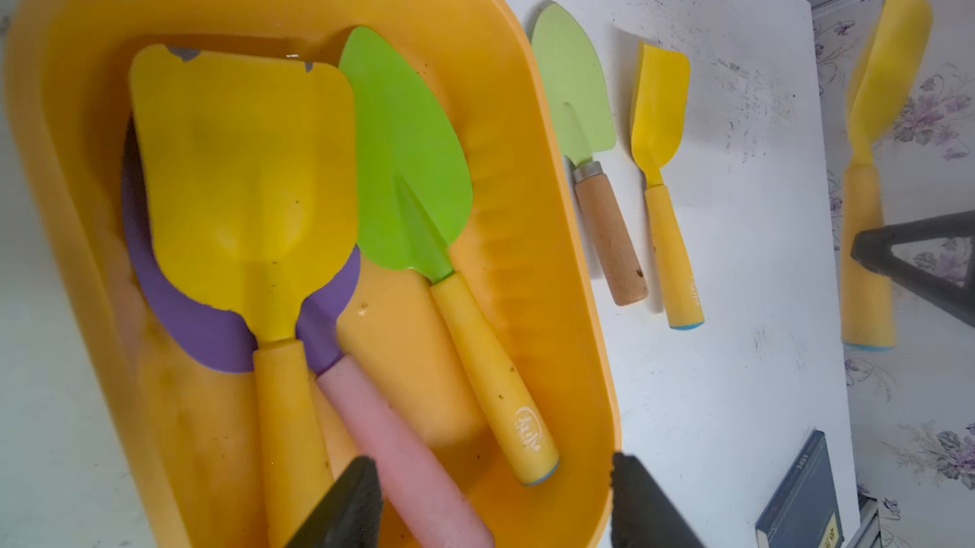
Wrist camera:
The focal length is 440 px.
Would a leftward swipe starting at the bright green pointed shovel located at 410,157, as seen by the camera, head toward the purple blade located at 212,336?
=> yes
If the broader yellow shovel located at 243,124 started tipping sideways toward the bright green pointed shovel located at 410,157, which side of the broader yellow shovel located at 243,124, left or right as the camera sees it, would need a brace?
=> right
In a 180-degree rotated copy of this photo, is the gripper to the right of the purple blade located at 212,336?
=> no
